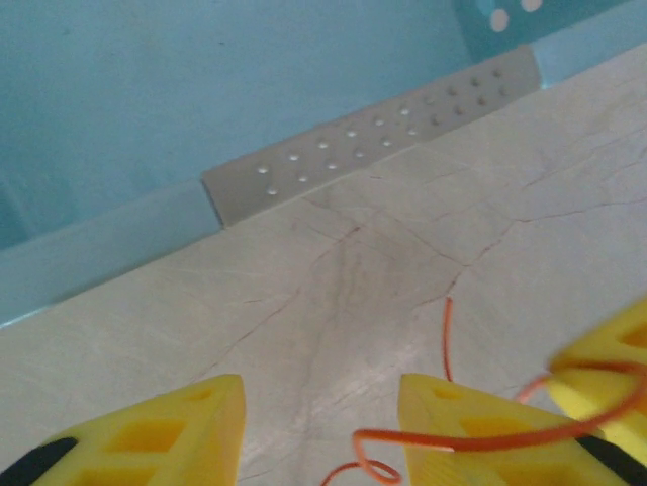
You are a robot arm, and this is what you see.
Which is at less depth: the spot at x=480, y=23 or the spot at x=123, y=165?
the spot at x=123, y=165
What's the camera's distance to the spot at x=230, y=139?
0.148 meters
I'm checking: the spot at x=261, y=91 further than 0.2 meters from the camera?
nope
i need the depth for the spot at x=628, y=162
0.211 meters
From where this photo was taken, how far away is the spot at x=282, y=82?
0.153 meters
Estimate the distance between the camera and the spot at x=444, y=265.
0.181 meters
